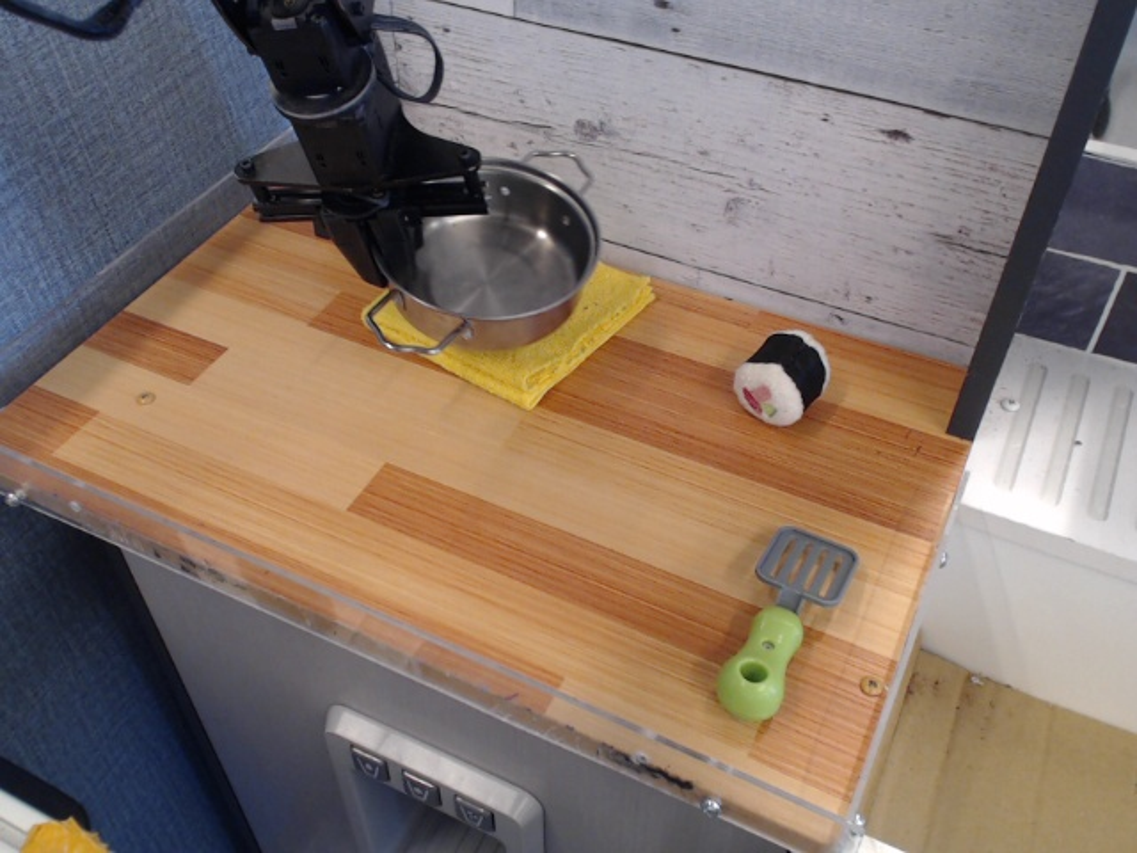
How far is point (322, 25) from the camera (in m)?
0.371
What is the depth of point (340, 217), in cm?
45.1
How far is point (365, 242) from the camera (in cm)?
47.3
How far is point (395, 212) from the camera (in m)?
0.446
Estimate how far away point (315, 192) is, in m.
0.451
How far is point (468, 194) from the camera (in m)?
0.449
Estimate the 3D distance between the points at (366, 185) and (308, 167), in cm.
2.8
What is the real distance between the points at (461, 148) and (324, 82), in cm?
6.6
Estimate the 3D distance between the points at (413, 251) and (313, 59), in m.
0.102
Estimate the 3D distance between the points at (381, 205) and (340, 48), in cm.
8.1
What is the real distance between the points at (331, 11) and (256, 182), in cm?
9.5
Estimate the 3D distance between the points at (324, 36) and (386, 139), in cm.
6.6
